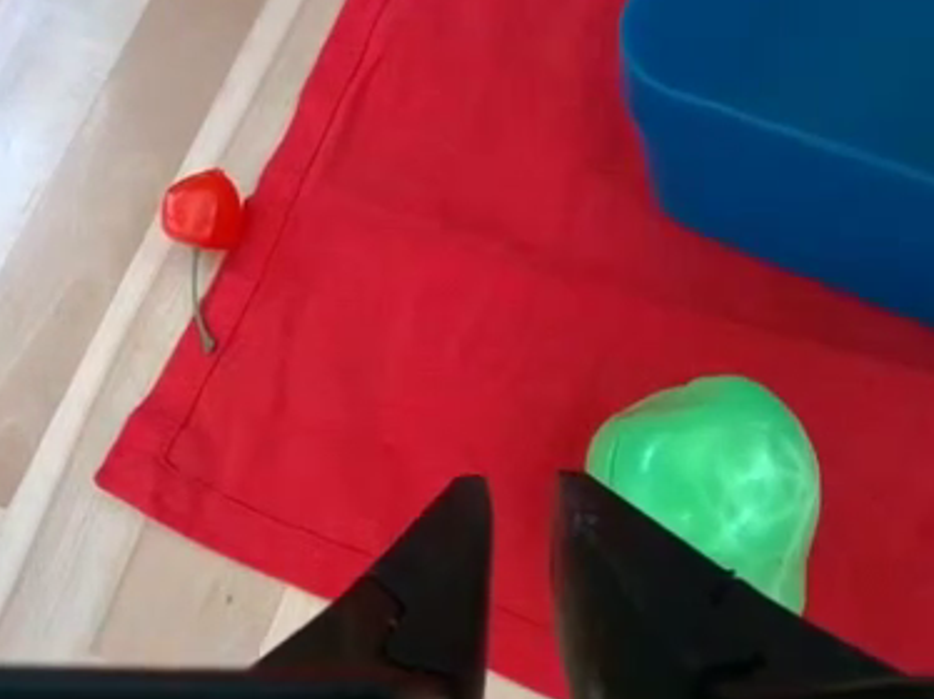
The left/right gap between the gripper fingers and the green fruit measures 4.6 centimeters to the right.
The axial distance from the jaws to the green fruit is 5.4 centimeters.
